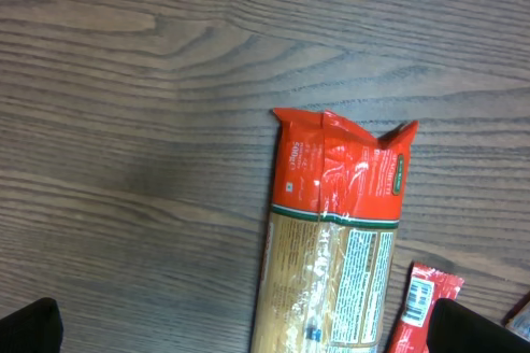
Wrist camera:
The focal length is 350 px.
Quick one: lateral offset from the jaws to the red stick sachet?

Right by 13.7 centimetres.

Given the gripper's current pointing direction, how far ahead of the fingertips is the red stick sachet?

About 11.9 centimetres.

